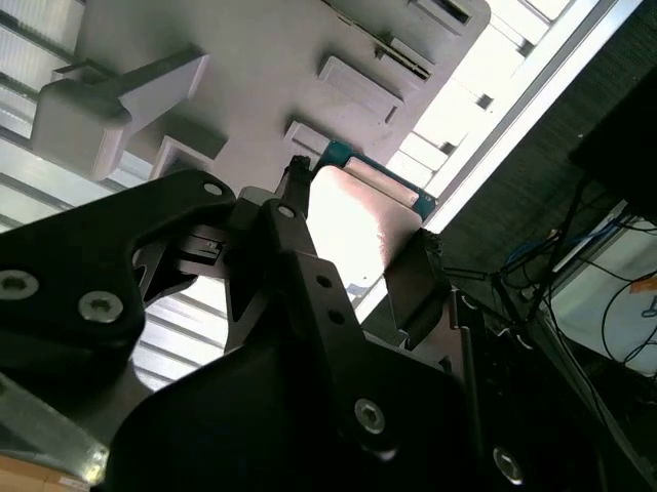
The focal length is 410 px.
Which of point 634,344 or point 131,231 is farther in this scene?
point 634,344

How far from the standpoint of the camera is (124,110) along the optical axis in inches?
6.13

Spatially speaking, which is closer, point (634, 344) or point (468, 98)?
point (468, 98)

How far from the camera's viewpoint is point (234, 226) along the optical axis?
0.344 feet

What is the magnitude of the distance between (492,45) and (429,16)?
0.158ft

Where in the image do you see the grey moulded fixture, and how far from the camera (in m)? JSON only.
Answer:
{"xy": [268, 62], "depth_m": 0.264}

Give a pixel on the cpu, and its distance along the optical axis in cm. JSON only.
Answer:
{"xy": [361, 229], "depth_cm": 14.6}

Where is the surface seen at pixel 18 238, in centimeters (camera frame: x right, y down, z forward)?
(-5.1, -0.1, 6.7)

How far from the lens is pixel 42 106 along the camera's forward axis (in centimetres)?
14.4

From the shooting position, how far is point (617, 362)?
1421 mm

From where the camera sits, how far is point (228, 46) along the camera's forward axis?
260 mm

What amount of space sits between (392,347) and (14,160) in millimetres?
348

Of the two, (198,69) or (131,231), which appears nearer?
(131,231)

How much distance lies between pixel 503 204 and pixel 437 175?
1.047 metres

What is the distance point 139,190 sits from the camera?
9.2 centimetres

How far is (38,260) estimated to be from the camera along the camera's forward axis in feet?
0.213

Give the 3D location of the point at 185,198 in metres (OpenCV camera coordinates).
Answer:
(-0.034, -0.011, 0.098)

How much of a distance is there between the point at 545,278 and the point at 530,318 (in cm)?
13.4

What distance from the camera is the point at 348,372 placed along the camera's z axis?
68 mm
